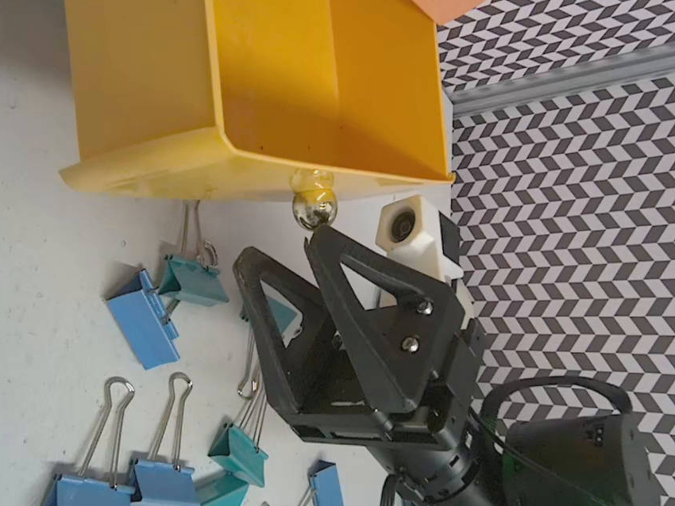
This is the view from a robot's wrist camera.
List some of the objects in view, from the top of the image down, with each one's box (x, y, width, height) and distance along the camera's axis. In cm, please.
blue binder clip: [106, 269, 74, 101]; 32.9 cm
blue binder clip: [208, 385, 60, 102]; 40.1 cm
teal binder clip: [209, 424, 59, 63]; 39.7 cm

